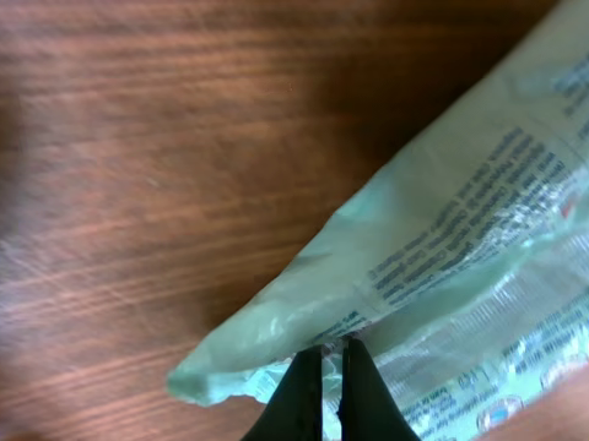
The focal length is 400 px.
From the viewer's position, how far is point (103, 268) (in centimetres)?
8.1

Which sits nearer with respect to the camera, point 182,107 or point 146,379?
point 182,107

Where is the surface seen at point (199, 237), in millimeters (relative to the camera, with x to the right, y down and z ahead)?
(-19, 3, 84)

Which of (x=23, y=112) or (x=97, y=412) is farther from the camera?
(x=97, y=412)

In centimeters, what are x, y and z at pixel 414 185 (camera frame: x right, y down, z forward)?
(2.3, -0.7, 7.6)

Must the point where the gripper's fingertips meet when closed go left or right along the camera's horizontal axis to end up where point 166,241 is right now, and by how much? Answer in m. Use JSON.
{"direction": "left", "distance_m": 0.034}

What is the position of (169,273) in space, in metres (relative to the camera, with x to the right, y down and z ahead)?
(-0.026, 0.011, 0.086)

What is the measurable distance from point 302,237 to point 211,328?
30 millimetres

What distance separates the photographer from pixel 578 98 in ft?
0.209

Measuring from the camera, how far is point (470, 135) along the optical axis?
7.1 centimetres

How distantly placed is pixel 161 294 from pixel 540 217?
0.260 ft

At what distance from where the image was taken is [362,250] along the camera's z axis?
0.257 feet

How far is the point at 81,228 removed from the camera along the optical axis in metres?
0.077

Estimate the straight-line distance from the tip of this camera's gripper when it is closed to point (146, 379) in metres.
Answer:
0.043

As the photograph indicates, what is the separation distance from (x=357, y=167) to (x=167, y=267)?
0.149ft

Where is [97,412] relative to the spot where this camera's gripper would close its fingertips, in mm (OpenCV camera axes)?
(-54, 11, 2)

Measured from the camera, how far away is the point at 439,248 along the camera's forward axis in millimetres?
74

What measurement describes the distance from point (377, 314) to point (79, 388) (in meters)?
0.068

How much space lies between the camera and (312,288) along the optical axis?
0.266 feet

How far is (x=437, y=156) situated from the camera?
0.244 ft

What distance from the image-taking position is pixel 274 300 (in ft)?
0.278

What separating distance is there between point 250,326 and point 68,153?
0.154 feet

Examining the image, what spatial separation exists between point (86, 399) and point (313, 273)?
0.197 ft

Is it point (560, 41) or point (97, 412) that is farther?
point (97, 412)
